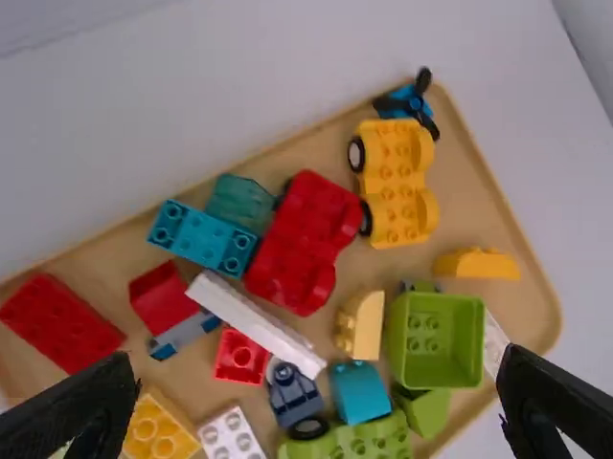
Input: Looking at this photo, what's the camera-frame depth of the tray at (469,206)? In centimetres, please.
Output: 33.3 centimetres
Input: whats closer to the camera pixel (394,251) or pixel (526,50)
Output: pixel (394,251)
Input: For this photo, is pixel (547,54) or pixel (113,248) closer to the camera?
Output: pixel (113,248)
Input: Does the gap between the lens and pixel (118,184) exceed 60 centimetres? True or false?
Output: false
